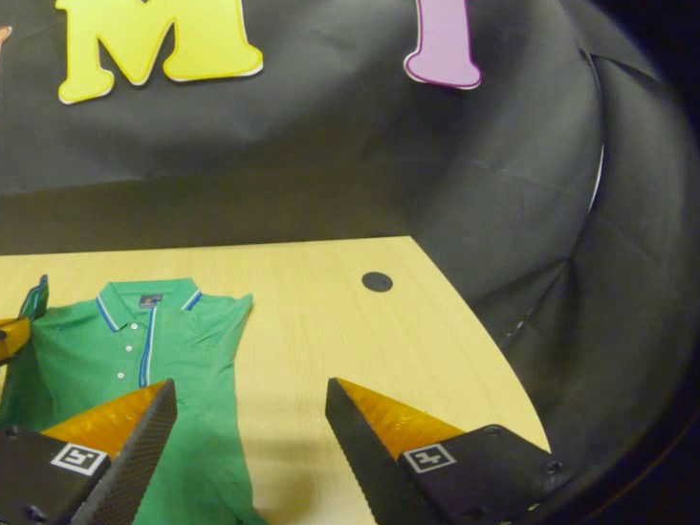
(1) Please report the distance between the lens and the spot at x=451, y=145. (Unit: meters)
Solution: 0.501 m
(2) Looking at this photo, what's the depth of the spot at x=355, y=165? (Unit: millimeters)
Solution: 491 mm
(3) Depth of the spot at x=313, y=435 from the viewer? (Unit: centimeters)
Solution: 28.1 cm
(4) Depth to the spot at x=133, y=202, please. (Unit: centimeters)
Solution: 40.8 cm
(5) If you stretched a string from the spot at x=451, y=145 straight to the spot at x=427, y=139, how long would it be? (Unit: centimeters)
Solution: 5.4 cm
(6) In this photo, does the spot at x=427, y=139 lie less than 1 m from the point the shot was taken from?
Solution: Yes
